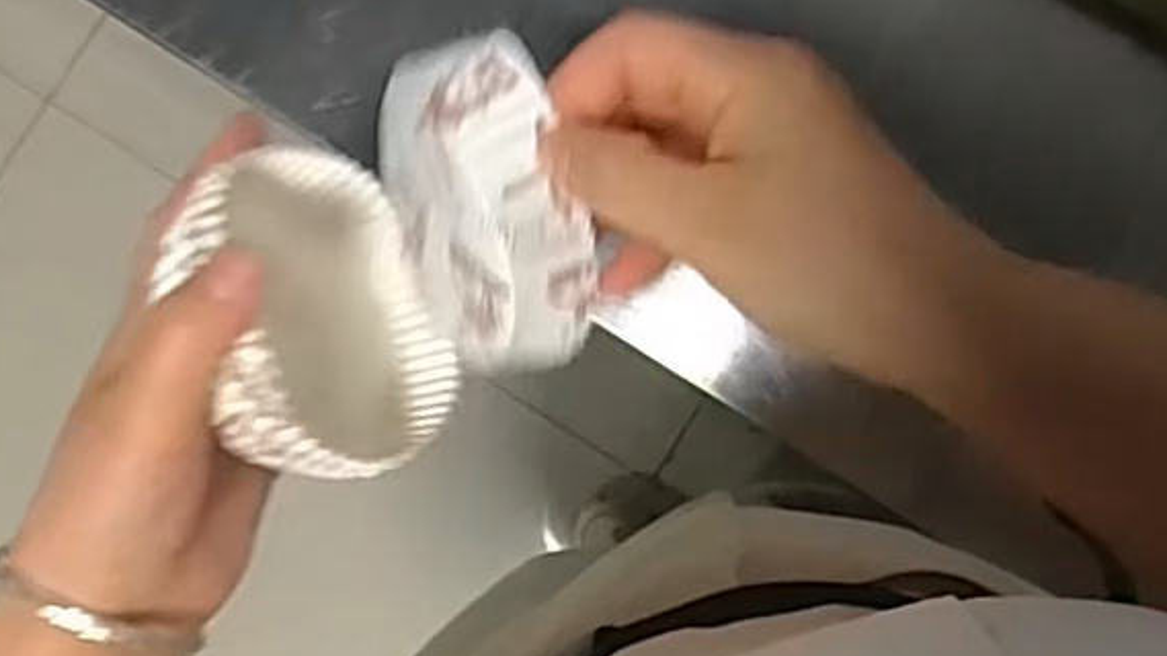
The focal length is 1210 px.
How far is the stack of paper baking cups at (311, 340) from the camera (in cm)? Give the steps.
Endpoints: (224, 160), (381, 475)
Real size ≈ 11.4 cm
Apparent size = √((381 − 224)² + (475 − 160)²) = 352 px
Depth = focal length × real size ÷ apparent size = 1210 × 11.4 ÷ 352 = 39.2 cm
